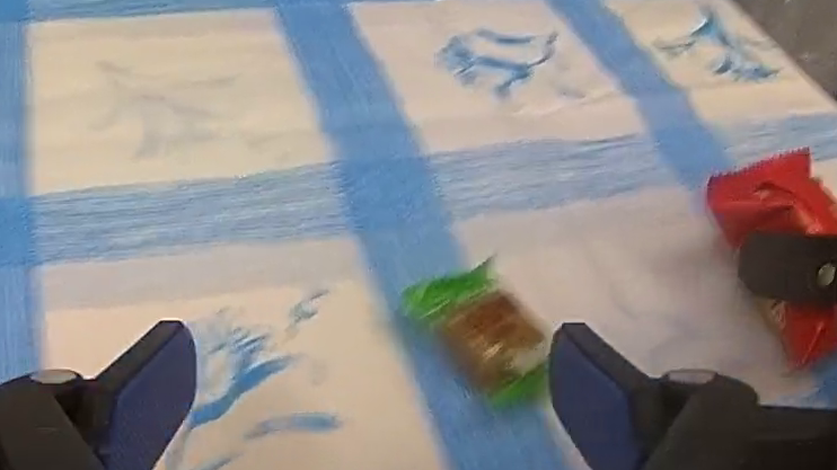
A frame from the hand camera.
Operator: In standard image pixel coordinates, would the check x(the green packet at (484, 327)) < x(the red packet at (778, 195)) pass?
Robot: Yes
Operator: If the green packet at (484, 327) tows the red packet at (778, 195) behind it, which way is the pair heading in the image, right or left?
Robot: Left
